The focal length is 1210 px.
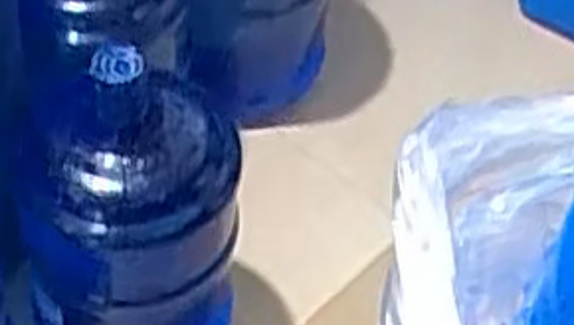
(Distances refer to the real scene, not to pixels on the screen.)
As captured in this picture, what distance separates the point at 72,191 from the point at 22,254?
0.135 m

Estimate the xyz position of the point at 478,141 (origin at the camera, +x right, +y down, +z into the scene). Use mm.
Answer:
(57, -6, 378)

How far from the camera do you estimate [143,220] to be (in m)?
1.288

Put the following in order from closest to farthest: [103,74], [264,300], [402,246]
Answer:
[402,246], [103,74], [264,300]

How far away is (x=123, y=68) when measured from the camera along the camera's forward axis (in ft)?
4.111

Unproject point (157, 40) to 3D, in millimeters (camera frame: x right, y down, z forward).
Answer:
(-155, -146, 1453)

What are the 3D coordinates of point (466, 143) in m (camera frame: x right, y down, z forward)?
(0.054, -0.006, 0.377)

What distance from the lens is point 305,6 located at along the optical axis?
5.579 feet

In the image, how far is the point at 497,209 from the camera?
37.0 centimetres

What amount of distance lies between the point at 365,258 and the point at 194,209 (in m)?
0.444

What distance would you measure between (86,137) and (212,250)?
0.190 meters

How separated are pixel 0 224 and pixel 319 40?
59.9cm

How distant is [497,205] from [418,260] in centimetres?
4.3

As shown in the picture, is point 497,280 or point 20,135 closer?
point 497,280

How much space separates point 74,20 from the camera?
4.989 feet

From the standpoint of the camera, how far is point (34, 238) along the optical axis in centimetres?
135.3

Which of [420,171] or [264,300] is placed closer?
[420,171]

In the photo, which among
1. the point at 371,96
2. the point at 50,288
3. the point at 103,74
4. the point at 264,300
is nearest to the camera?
the point at 103,74

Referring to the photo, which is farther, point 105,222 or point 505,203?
point 105,222

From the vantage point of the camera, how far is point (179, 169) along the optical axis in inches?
51.33

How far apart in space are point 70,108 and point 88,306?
0.232 m

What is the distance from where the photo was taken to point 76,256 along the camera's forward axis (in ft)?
4.366

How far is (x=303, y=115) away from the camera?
201.2cm
